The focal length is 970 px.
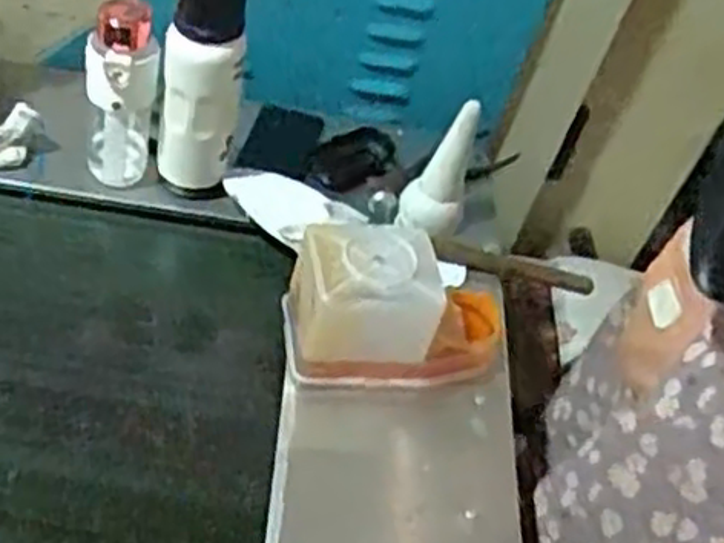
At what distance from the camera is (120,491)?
0.806 m

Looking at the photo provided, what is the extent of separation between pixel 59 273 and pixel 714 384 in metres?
0.615

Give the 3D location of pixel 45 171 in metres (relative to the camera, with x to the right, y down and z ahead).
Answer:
(-0.348, -0.111, 1.027)

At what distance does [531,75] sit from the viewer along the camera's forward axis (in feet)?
4.351

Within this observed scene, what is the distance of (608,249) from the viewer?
1.627 metres

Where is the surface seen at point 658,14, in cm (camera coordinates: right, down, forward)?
(34.3, -30.6, 129.8)

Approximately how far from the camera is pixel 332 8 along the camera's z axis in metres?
1.235

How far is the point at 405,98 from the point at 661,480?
0.677m

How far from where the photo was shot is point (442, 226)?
1.075 meters

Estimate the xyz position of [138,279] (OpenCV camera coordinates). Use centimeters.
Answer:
(-23.7, 0.9, 99.7)

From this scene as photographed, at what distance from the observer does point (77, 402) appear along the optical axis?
2.880ft

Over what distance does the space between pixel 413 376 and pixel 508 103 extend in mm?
532

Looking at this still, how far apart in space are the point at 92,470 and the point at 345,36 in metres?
0.681

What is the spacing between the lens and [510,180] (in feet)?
4.510

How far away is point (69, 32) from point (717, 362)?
86.6 cm

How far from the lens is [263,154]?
46.33 inches

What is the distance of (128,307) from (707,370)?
52.7 cm

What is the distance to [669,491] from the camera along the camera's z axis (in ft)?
2.722
